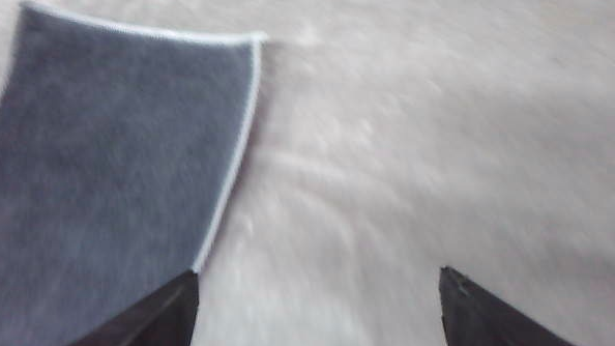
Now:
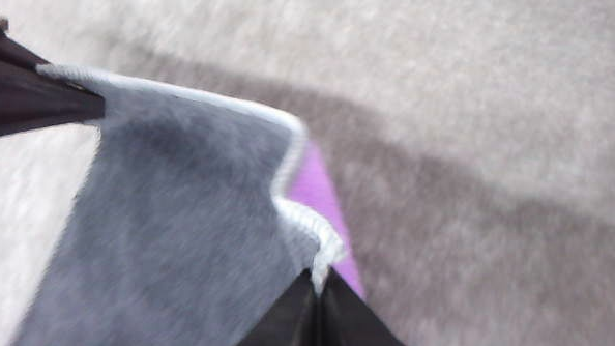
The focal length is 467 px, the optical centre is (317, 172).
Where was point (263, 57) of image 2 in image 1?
[145, 19]
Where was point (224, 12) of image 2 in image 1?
[115, 0]
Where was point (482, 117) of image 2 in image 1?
[269, 27]
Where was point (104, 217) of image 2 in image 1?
[14, 134]
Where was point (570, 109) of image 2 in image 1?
[304, 18]
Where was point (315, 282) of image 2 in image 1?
on the gripper
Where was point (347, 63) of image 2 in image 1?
[199, 15]
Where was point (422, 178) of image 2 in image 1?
[243, 58]
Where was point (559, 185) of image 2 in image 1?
[302, 47]
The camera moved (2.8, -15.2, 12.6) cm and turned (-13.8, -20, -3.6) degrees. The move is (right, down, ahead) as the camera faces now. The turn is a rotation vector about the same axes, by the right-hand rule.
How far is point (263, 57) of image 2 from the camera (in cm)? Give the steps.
Same point in image 1: (145, 19)
Lens distortion: small
Corrected for the turn = (145, 19) rotated by (13.8, 20, 3.6) degrees = (320, -111)
Parallax in y = -111 - 57 = -168 px
Pixels from centre = -111 - 172 = -283 px
Depth = (focal length * move down - pixels from centre * move ahead) / parallax = (467 * (-15.2) - (-283) * 12.6) / (-168) = (-7098.4 - (-3565.8)) / (-168) = -3532.6 / (-168) = 21.0 cm
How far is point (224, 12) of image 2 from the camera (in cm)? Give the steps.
Same point in image 1: (115, 0)
Lens distortion: small
Corrected for the turn = (115, 0) rotated by (13.8, 20, 3.6) degrees = (292, -130)
Parallax in y = -130 - 12 = -142 px
Pixels from centre = -130 - 172 = -302 px
Depth = (focal length * move down - pixels from centre * move ahead) / parallax = (467 * (-15.2) - (-302) * 12.6) / (-142) = (-7098.4 - (-3805.2)) / (-142) = -3293.2 / (-142) = 23.2 cm
